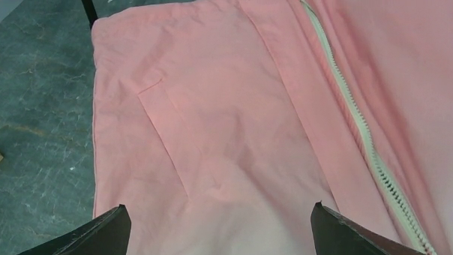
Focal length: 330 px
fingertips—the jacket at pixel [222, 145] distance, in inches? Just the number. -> 7.0
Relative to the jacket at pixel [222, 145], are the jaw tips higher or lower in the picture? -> lower
